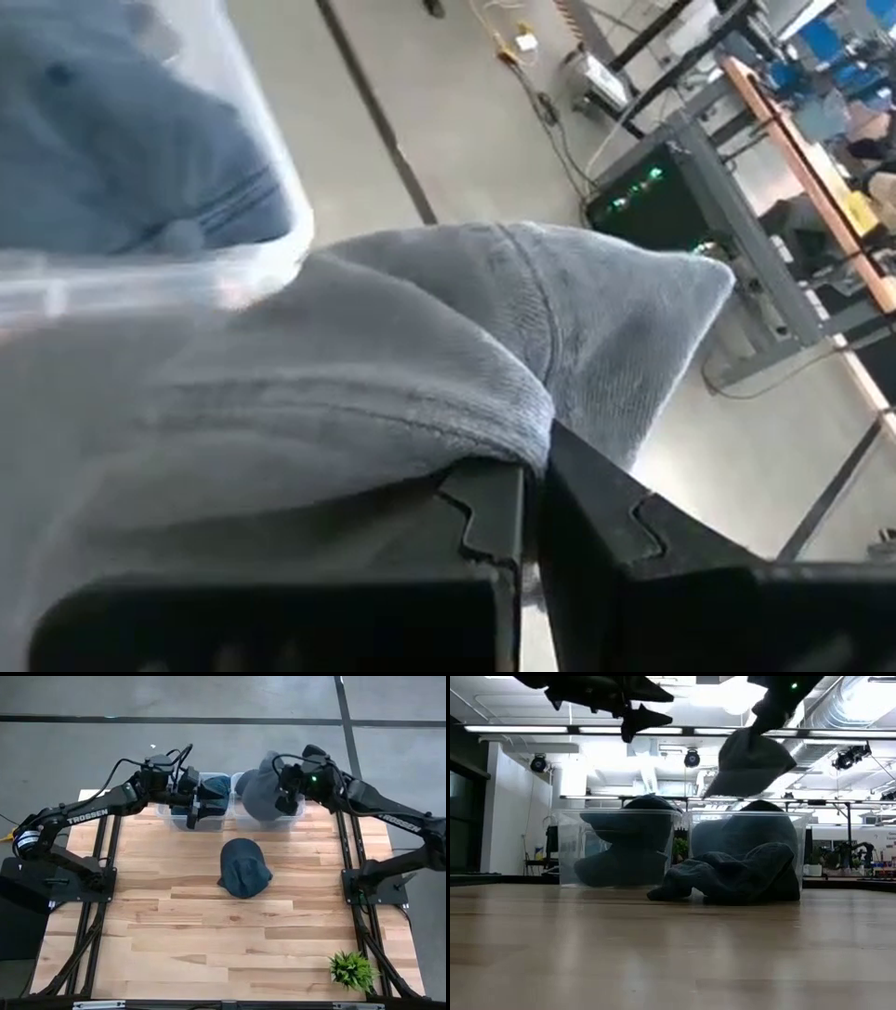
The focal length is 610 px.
Where along the depth axis is the grey cap seen at [333, 374], counting from the camera? Reply in plain English.
I'd estimate 0.3 ft.
What's the distance to point [140, 80] from the camera position? Reply in plain English.
Around 0.8 ft.
Tell me if point [553, 194] is farther away than point [878, 359]. Return a boolean.
False
Work out how far point [304, 481] is from point [140, 80]. Reply in plain English.
They're about 0.8 ft apart.
Point [241, 181] to the grey cap seen at [333, 374], how far? Reply in plain English.
They're about 0.7 ft apart.
Say how far point [417, 92] is from point [553, 194]. Reply in plain English.
That's roughly 2.5 ft.
Distance from camera to point [417, 92]: does it exceed 18 ft? Return a boolean.
False
